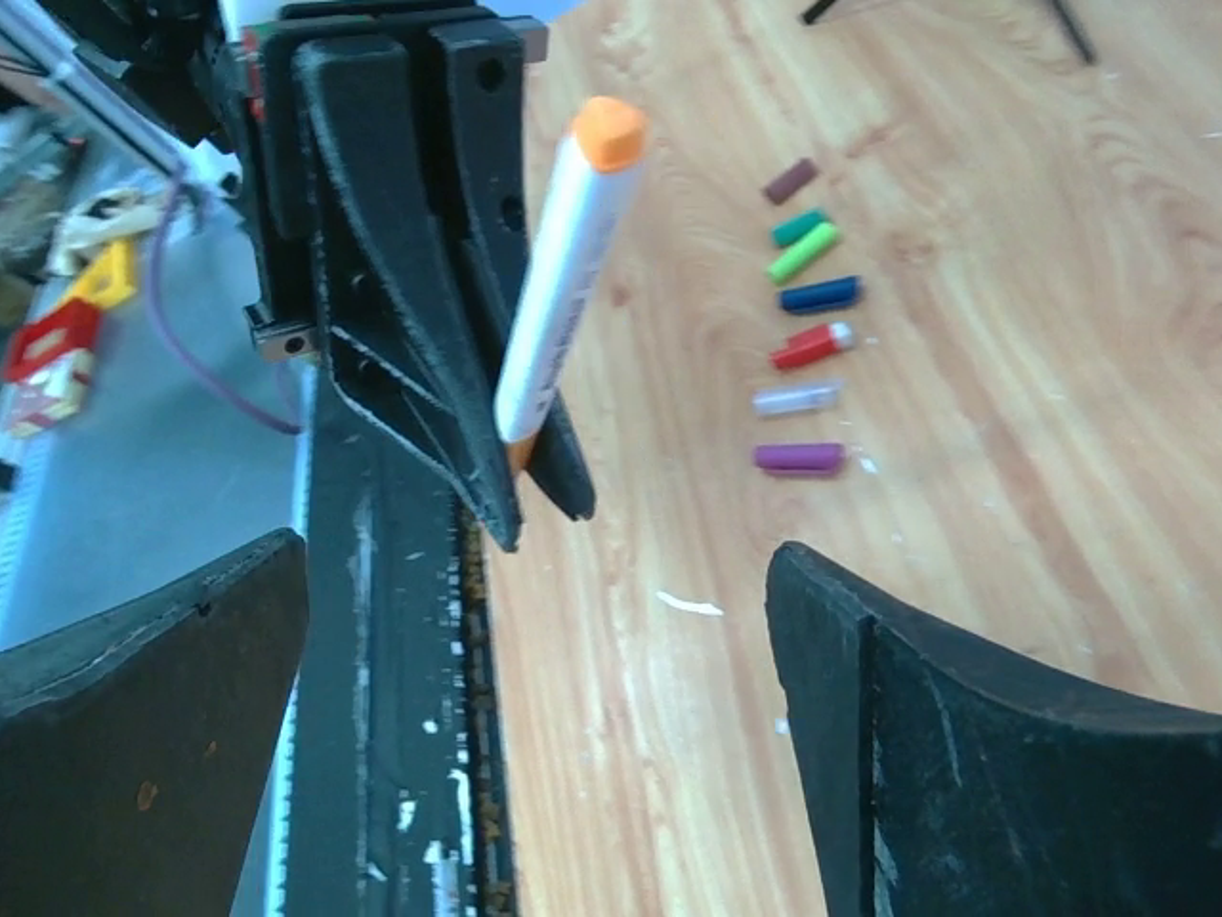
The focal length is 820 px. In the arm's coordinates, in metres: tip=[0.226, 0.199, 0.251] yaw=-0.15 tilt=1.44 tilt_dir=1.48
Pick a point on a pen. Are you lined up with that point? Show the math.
Pen: pixel (602, 144)
Where the gripper would land, going straight down: (812, 775)
Error right in the picture ≈ 0.033 m (as if seen from straight overhead; perspective puts the point's pixel left of the landing spot)
Error up in the picture ≈ 0.047 m
Picture right, in the arm's axes = (cos(yaw), sin(yaw)) = (cos(-0.15), sin(-0.15)) = (0.989, -0.149)
Picture up, in the arm's axes = (-sin(yaw), cos(yaw)) = (0.149, 0.989)
Move = error right * picture right + error up * picture up = 0.033 * (0.989, -0.149) + 0.047 * (0.149, 0.989) = (0.040, 0.042) m
Target = tip + move = (0.226, 0.199) + (0.040, 0.042) = (0.266, 0.241) m
Length of the move = sqrt(0.040^2 + 0.042^2) = 0.058 m
Lined up (within 0.02 m)? 0.058 >= 0.02, so no
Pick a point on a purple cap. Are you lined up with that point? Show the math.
Purple cap: pixel (804, 459)
Where the gripper would land, going straight down: (812, 775)
Error right in the picture ≈ 0.021 m
Error up in the picture ≈ 0.139 m
Picture right, in the arm's axes = (cos(yaw), sin(yaw)) = (cos(-0.15), sin(-0.15)) = (0.989, -0.149)
Picture up, in the arm's axes = (-sin(yaw), cos(yaw)) = (0.149, 0.989)
Move = error right * picture right + error up * picture up = 0.021 * (0.989, -0.149) + 0.139 * (0.149, 0.989) = (0.041, 0.134) m
Target = tip + move = (0.226, 0.199) + (0.041, 0.134) = (0.267, 0.333) m
Length of the move = sqrt(0.041^2 + 0.134^2) = 0.140 m
Lined up (within 0.02 m)? 0.140 >= 0.02, so no
